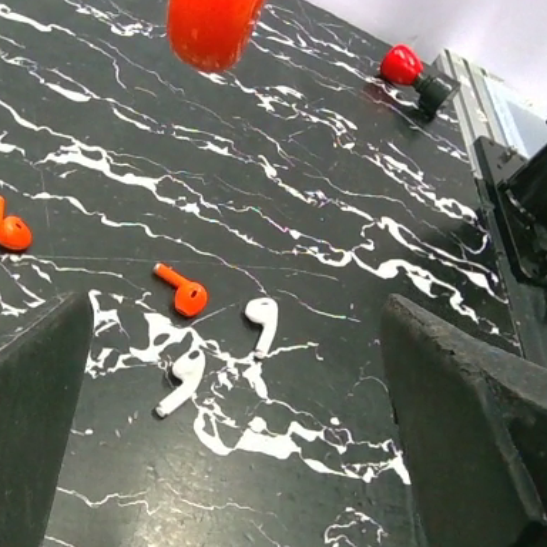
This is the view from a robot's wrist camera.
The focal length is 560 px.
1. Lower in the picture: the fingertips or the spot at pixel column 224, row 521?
the spot at pixel column 224, row 521
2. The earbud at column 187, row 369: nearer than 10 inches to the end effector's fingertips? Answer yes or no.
yes
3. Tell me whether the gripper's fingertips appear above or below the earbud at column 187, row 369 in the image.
above
